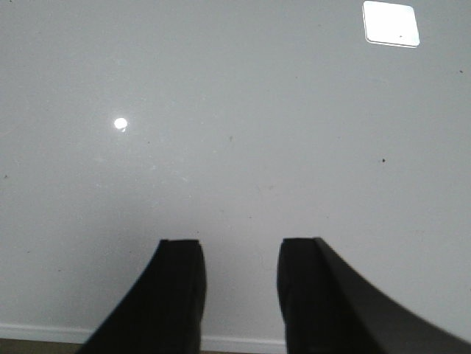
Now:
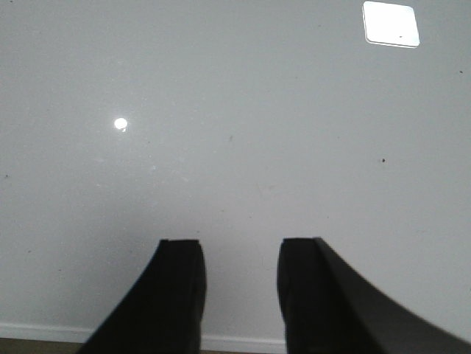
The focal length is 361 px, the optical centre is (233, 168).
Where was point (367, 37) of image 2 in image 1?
[367, 37]
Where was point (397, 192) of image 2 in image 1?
[397, 192]
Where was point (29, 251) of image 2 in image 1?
[29, 251]
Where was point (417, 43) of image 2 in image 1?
[417, 43]
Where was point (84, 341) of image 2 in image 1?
[83, 342]
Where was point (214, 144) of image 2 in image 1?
[214, 144]
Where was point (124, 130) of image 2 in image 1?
[123, 130]
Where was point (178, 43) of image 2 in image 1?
[178, 42]
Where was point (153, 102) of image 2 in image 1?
[153, 102]
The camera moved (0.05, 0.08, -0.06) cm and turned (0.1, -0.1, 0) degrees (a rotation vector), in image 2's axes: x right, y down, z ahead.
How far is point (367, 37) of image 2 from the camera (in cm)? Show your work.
Match in image 1: (367, 37)
Lens distortion: small
Without the rotation = (367, 37) rotated by (-0.1, 0.1, 0) degrees = (368, 38)
Disparity in x = 368 − 367 = 1 px, too small to triangulate
Depth by eye ≈ 42.4 cm
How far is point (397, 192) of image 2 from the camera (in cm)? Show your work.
Match in image 1: (397, 192)
Lens distortion: small
Without the rotation = (397, 192) rotated by (-0.1, 0.1, 0) degrees = (398, 193)
Disparity in x = 398 − 397 = 1 px, too small to triangulate
Depth by eye ≈ 34.2 cm
